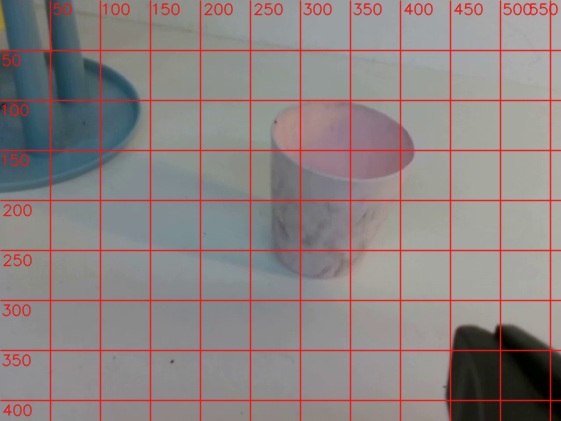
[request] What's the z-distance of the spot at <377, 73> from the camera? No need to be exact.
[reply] Approximately 0.54 meters.
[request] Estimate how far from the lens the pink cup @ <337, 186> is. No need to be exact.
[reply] Approximately 0.25 meters.
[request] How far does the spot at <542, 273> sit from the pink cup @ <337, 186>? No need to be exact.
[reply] Approximately 0.17 meters.
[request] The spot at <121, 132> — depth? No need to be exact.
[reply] Approximately 0.40 meters.
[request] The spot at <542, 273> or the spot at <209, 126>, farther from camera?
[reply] The spot at <209, 126>.
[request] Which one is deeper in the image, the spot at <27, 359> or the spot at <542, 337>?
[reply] The spot at <542, 337>.
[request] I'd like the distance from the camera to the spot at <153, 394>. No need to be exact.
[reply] Approximately 0.25 meters.
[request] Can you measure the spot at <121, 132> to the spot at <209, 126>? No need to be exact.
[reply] Approximately 0.07 meters.
